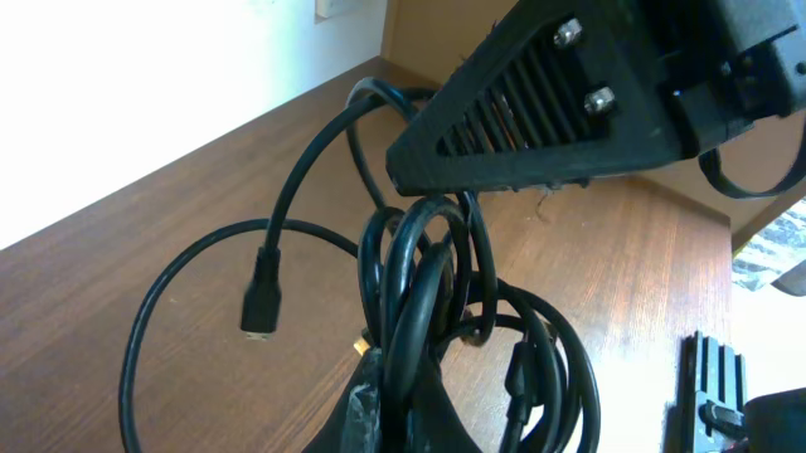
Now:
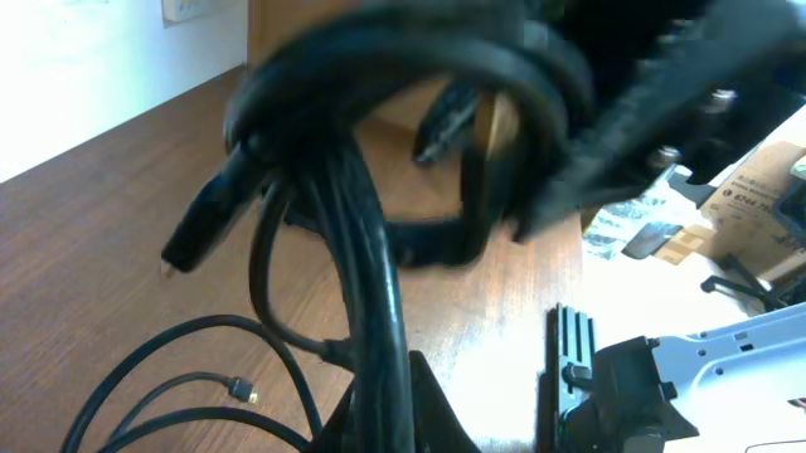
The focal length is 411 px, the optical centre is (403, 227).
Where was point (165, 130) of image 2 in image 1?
[307, 117]
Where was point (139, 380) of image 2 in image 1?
[274, 340]
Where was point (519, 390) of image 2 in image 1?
[642, 419]
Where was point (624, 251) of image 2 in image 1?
[775, 283]
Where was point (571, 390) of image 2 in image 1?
[709, 433]
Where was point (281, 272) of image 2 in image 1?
hidden
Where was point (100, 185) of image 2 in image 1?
[252, 163]
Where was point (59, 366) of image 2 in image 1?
[215, 316]
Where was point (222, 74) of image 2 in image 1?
[358, 67]
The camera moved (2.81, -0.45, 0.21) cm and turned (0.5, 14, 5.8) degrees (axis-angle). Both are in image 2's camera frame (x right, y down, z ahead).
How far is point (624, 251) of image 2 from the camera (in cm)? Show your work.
In image 1: (775, 283)
Lens distortion: small
With the camera's turn undone = (775, 283) rotated by (-0.5, -14, -5.8) degrees = (626, 250)
Disparity in x = 626 − 624 = 2 px, too small to triangulate
Estimated depth ≈ 226.3 cm
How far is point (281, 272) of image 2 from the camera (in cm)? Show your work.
In image 1: hidden, so can't triangulate
Estimated depth ≈ 53.5 cm
